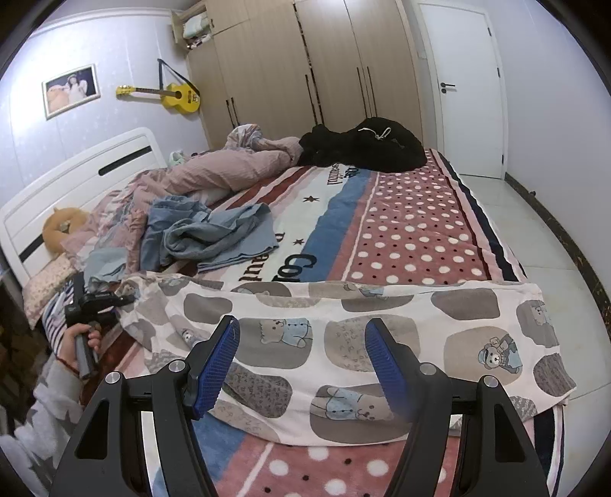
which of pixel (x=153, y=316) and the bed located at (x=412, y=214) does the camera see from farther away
bed located at (x=412, y=214)

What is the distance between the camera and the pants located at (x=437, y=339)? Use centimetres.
23.2

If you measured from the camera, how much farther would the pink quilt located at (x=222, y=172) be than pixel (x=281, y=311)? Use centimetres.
54.1

